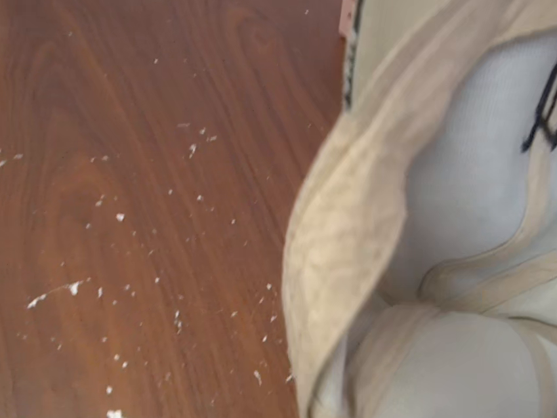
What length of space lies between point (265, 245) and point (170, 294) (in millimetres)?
70

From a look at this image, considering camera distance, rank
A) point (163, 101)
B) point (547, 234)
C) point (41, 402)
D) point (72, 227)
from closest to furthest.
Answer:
point (547, 234)
point (41, 402)
point (72, 227)
point (163, 101)

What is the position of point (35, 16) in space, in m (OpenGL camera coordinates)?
(-0.231, 0.168, -0.435)

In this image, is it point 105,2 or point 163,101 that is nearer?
point 163,101

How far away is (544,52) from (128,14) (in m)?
0.403

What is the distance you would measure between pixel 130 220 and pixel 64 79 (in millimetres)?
158

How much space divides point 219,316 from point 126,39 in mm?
281

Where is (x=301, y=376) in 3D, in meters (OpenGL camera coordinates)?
(0.007, -0.044, -0.118)

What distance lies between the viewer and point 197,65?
16.09 inches

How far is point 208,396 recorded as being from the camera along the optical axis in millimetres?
232

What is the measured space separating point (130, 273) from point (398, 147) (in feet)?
0.691

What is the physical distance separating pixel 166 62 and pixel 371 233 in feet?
1.133

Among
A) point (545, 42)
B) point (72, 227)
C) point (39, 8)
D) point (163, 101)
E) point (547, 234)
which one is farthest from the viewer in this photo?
point (39, 8)

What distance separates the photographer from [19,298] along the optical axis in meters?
0.258

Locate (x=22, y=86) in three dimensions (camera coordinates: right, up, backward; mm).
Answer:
(-212, 92, -373)

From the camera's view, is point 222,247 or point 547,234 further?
point 222,247

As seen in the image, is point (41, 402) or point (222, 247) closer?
point (41, 402)

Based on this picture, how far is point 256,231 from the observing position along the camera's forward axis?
0.994ft

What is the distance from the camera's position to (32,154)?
32.9 centimetres

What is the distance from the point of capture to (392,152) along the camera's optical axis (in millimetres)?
111

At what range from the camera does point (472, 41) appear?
119mm

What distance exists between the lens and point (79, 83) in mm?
381

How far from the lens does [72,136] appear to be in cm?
34.4
